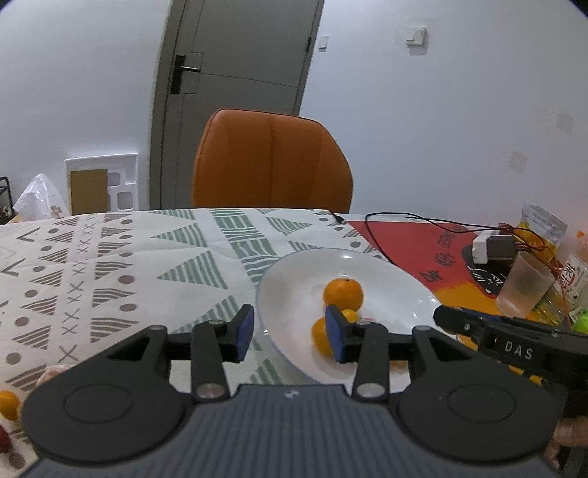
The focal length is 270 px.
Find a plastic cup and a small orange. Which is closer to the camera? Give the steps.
Plastic cup: at (523, 282), depth ≈ 31.9 cm
Small orange: at (344, 292), depth ≈ 26.9 cm
Depths: 26.9 < 31.9
Closer to the camera: small orange
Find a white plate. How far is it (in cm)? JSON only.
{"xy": [290, 288], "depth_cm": 28.2}
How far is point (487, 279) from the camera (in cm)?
44.7
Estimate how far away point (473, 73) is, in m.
0.599
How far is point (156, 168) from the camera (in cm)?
141.2
